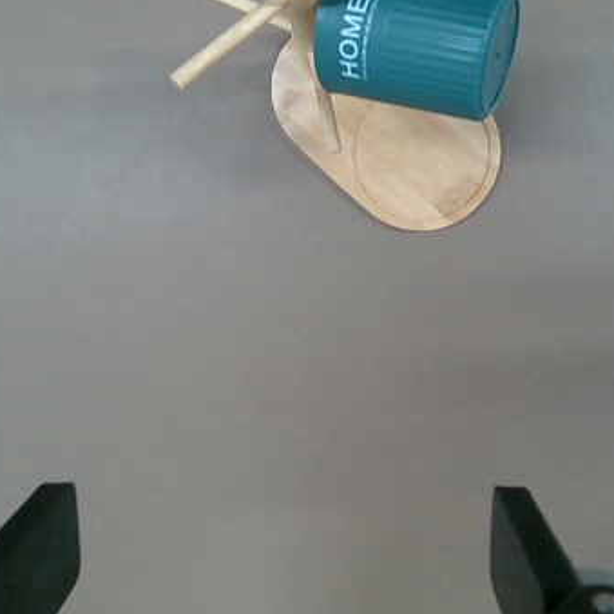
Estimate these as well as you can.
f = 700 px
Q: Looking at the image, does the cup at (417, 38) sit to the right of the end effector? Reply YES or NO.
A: YES
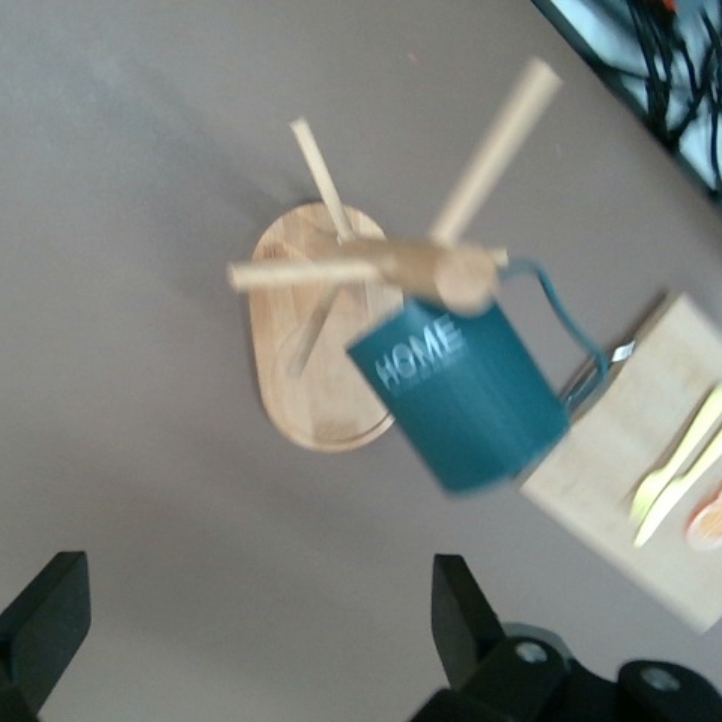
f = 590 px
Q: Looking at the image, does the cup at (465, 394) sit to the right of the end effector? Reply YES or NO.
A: YES
